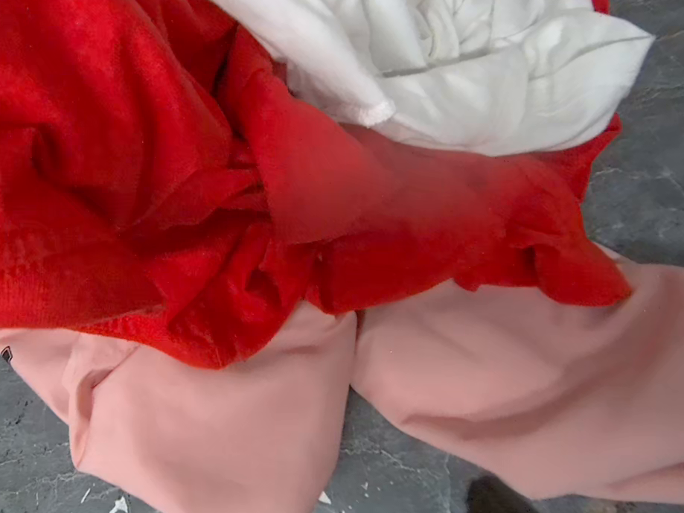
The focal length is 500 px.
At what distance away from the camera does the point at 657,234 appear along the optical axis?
302 mm

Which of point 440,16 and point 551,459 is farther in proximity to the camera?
point 440,16

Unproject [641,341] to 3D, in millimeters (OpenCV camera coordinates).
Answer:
(117, 31, 245)

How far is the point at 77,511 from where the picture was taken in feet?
0.876

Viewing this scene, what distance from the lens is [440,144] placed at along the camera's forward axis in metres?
0.254

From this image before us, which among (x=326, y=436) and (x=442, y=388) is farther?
(x=442, y=388)

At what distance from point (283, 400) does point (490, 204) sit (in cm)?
12.8

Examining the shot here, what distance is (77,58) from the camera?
0.100 meters

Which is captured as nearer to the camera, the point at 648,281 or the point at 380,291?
the point at 380,291

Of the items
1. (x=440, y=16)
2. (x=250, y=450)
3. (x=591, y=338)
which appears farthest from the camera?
(x=440, y=16)

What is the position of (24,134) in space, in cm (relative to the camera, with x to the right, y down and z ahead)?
(-6.8, -2.4, 9.4)

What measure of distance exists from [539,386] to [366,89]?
146 mm

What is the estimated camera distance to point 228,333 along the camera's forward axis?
19.1 cm

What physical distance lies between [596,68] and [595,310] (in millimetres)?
108

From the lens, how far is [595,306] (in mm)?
263

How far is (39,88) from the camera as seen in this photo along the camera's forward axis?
0.303 ft

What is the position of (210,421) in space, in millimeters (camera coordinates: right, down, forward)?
(-59, 67, 217)

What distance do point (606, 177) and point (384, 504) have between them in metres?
0.203

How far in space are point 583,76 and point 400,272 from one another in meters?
0.133

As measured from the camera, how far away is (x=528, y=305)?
0.877ft

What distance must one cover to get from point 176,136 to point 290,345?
13.0 centimetres

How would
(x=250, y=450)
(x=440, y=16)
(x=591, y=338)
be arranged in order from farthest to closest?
(x=440, y=16)
(x=591, y=338)
(x=250, y=450)

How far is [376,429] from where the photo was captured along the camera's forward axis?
0.274 meters
